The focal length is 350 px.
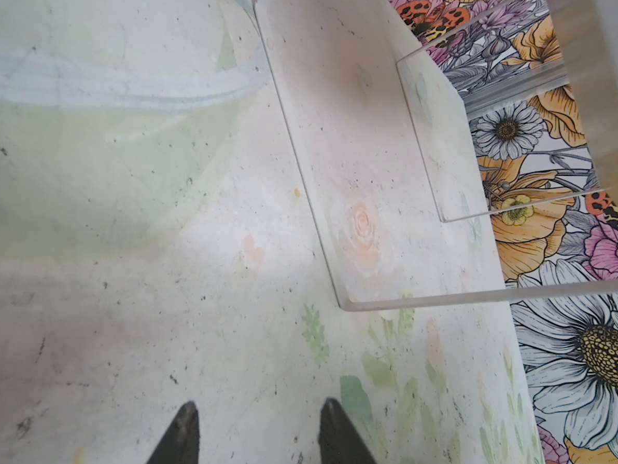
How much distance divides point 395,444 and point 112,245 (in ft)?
0.80

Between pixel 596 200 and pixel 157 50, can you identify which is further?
pixel 596 200

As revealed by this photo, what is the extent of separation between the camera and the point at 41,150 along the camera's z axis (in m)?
0.11

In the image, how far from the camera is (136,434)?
11.8 cm

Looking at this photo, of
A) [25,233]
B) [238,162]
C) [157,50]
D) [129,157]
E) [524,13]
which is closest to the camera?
[25,233]

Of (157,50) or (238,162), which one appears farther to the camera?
(238,162)

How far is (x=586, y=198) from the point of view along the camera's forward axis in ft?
2.48

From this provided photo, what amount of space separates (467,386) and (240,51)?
0.41m

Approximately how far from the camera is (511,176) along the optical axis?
0.83m

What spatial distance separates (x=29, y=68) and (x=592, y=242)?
89.9cm

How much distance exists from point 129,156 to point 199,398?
0.10 m

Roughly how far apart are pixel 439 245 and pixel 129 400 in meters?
0.41

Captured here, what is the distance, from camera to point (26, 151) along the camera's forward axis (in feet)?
0.34

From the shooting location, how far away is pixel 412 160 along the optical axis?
1.446 ft

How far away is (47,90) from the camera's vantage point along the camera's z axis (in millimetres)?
113

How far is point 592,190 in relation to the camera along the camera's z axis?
2.469 feet

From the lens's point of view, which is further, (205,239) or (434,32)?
(434,32)

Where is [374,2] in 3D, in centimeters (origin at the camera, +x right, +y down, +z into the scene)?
(7.8, -26.9, 44.7)

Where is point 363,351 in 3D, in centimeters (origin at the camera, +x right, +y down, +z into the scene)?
(3.6, 7.9, 25.8)

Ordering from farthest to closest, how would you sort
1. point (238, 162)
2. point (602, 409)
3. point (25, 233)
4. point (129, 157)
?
1. point (602, 409)
2. point (238, 162)
3. point (129, 157)
4. point (25, 233)

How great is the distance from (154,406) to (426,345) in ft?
0.94

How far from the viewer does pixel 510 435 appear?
539 mm

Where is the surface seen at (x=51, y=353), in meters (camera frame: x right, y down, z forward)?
(-0.082, 0.036, 0.101)
